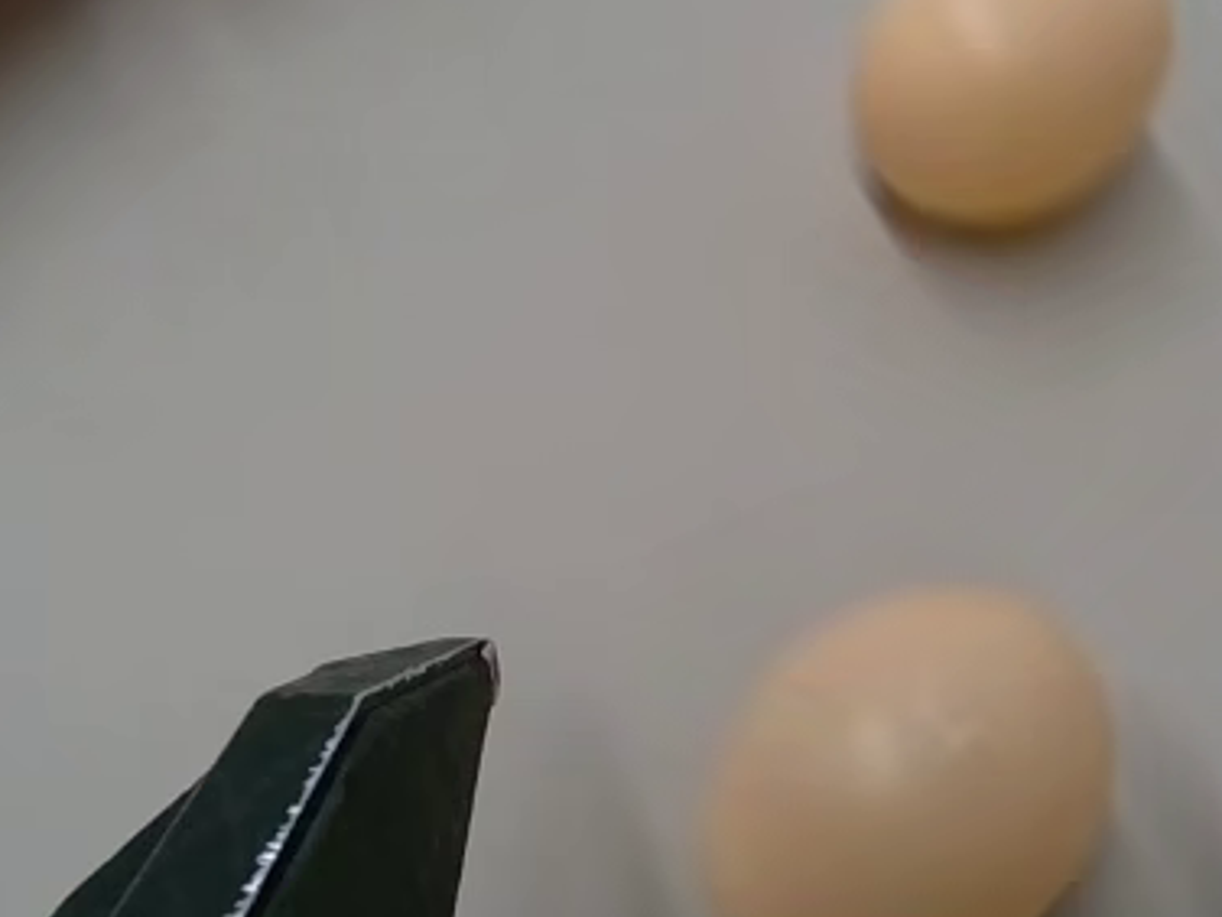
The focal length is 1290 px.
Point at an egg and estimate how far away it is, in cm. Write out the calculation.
Position in the image: (914, 782)
Edges: (710, 793), (1109, 793)
Size in pixels = 1109 − 710 = 399 px
Real size ≈ 3.8 cm
Depth = focal length × real size ÷ size in pixels = 1290 × 3.8 ÷ 399 = 12.3 cm
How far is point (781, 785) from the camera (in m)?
0.12
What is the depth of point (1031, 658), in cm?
12.3
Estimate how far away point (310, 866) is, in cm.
6.4
